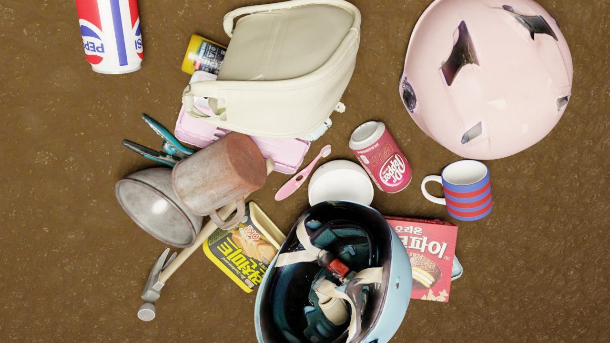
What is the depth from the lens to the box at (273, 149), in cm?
64.3
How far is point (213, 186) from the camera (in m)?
0.570
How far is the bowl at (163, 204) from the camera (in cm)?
67.4
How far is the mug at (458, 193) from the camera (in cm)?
75.3
